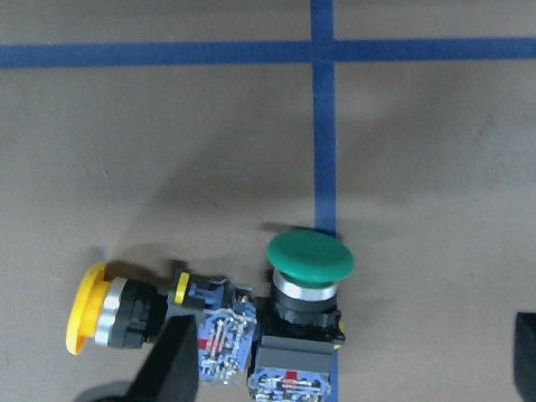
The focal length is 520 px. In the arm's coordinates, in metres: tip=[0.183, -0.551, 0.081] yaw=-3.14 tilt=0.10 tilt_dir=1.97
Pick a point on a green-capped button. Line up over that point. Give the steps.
Green-capped button: pixel (309, 256)
Where the gripper would land: (337, 221)
Error right in the picture ≈ -0.014 m
Error up in the picture ≈ -0.005 m
Picture right, in the arm's axes = (cos(yaw), sin(yaw)) = (cos(-3.14), sin(-3.14)) = (-1.000, -0.002)
Picture up, in the arm's axes = (-sin(yaw), cos(yaw)) = (0.002, -1.000)
Move = error right × picture right + error up × picture up = -0.014 × (-1.000, -0.002) + (-0.005) × (0.002, -1.000) = (0.014, 0.005) m
Target = tip + move = (0.183, -0.551) + (0.014, 0.005) = (0.197, -0.546) m
Length of the move = √(0.014² + 0.005²) = 0.015 m
Lined up before the move (within 0.02 m)? 0.015 < 0.02, so yes
